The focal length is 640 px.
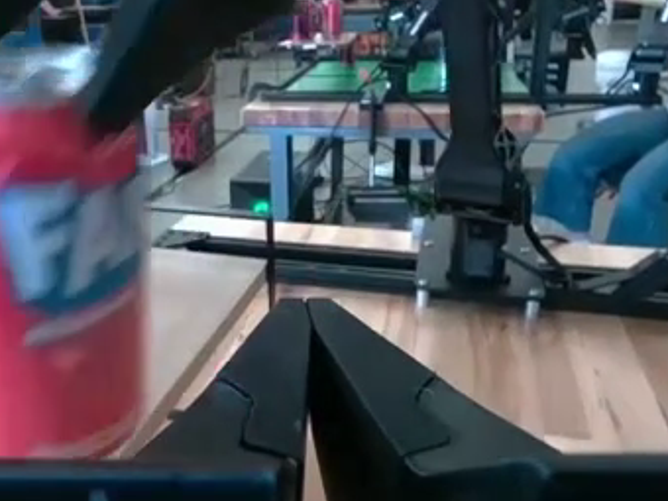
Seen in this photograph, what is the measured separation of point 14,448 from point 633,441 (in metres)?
0.443

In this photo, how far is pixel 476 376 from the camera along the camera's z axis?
0.571 meters

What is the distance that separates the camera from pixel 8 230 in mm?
164

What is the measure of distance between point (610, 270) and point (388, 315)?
9.99 inches

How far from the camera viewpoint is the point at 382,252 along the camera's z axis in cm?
77.0

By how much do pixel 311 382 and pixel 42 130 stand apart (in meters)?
0.103

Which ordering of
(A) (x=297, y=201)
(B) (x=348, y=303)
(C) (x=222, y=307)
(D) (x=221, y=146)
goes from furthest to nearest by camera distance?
(D) (x=221, y=146), (A) (x=297, y=201), (B) (x=348, y=303), (C) (x=222, y=307)

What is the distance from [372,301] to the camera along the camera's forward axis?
2.275 feet

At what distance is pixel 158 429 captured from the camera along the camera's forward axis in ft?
0.932

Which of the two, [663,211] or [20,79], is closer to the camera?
[20,79]

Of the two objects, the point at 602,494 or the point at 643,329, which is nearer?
the point at 602,494

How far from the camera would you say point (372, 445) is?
0.230 ft

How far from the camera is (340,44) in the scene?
2.007 meters

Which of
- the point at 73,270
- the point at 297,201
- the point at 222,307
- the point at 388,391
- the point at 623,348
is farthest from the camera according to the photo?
the point at 297,201

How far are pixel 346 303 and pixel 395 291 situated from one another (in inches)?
2.35

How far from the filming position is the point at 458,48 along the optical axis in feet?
1.803

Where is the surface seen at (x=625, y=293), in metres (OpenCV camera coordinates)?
(0.283, 0.041, 0.667)

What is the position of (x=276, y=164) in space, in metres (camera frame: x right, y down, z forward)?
(-0.169, -0.247, 1.803)

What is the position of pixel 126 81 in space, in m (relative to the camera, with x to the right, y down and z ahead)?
(-0.055, -0.044, 0.160)

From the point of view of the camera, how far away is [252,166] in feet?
8.188

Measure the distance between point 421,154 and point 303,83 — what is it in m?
1.463

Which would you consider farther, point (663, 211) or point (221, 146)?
point (221, 146)

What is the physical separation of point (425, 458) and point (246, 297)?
0.339m
